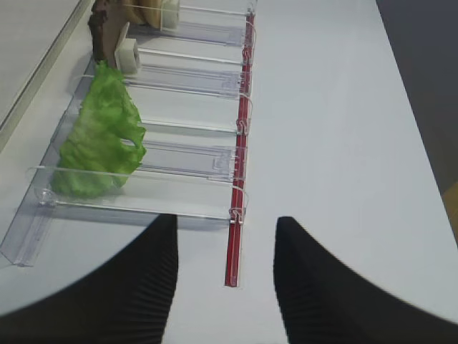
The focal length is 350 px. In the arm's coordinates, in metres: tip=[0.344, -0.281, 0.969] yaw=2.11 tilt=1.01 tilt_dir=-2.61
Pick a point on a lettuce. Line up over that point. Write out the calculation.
Lettuce: at (101, 143)
Where the gripper would land: (227, 330)
Error right in the picture ≈ -0.106 m
Error up in the picture ≈ 0.131 m
Picture right, in the arm's axes = (cos(yaw), sin(yaw)) = (cos(2.11), sin(2.11)) = (-0.513, 0.858)
Picture up, in the arm's axes = (-sin(yaw), cos(yaw)) = (-0.858, -0.513)
Move = error right * picture right + error up * picture up = -0.106 * (-0.513, 0.858) + 0.131 * (-0.858, -0.513) = (-0.058, -0.158) m
Target = tip + move = (0.344, -0.281) + (-0.058, -0.158) = (0.286, -0.439) m
Length of the move = sqrt((-0.058)^2 + (-0.158)^2) = 0.168 m
Already lined up (within 0.02 m)? 0.168 >= 0.02, so no
